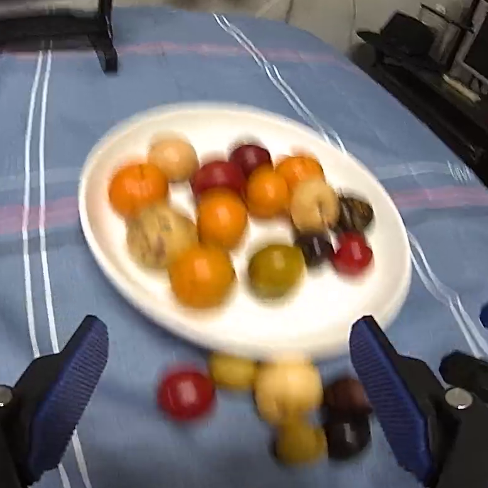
To hold on to the small red fruit at [352, 254] with a single half-width crop, which side should I cut away, right or left?
A) right
B) left
-> B
For someone standing across from the camera and looking straight back at it, is the brown fruit at [160, 233] to the left or right of the small red fruit at [352, 254]?
A) right
B) left
-> A
